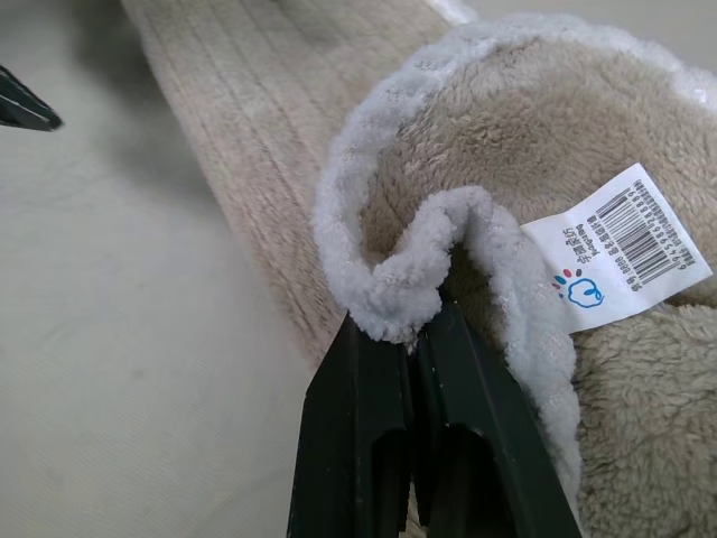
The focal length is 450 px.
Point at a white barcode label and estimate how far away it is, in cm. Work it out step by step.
Pixel: (622, 241)
Edge pixels: (588, 196), (647, 309)
Apparent size = sqrt((647 - 588)^2 + (309 - 196)^2) = 127 px
Real size ≈ 2.7 cm
Distance from the camera = focal length * real size / apparent size = 450 * 2.7 / 127 = 9.6 cm
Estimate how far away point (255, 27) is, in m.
0.17
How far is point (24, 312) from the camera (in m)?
0.14
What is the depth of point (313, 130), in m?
0.13
